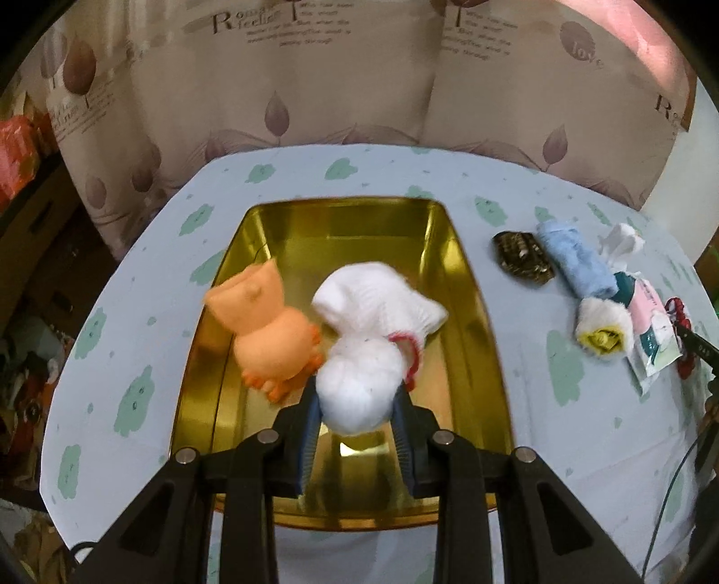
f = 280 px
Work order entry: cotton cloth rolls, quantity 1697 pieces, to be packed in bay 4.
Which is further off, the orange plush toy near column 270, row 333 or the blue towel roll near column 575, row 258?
That's the blue towel roll.
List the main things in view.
Gold tray, orange toy, white fabric item, fluffy white ball, blue cloth roll, dark crinkled item, pink and white packet, patterned tablecloth, printed curtain, black gripper
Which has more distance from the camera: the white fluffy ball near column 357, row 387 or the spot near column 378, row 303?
The spot near column 378, row 303, it's more distant.
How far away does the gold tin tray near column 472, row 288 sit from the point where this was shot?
Roughly 0.168 m.
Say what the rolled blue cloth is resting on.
The rolled blue cloth is on the table with the patterned cover.
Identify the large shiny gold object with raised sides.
It is a rectangular metal tray.
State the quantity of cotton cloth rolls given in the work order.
1697 pieces
